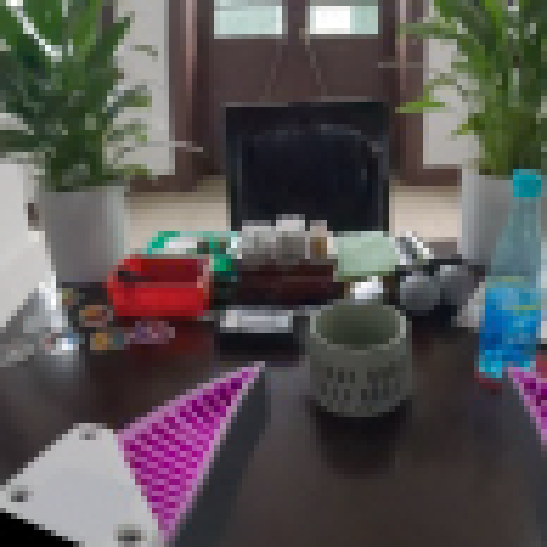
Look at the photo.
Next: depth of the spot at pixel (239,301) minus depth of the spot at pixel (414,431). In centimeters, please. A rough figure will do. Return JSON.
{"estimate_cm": 26}
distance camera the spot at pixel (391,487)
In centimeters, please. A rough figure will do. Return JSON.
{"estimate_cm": 40}
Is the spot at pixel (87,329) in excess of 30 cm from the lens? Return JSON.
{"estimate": true}
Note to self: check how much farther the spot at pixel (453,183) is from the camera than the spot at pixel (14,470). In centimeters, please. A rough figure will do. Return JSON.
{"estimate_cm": 334}
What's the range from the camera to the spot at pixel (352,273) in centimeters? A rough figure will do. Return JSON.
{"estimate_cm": 70}
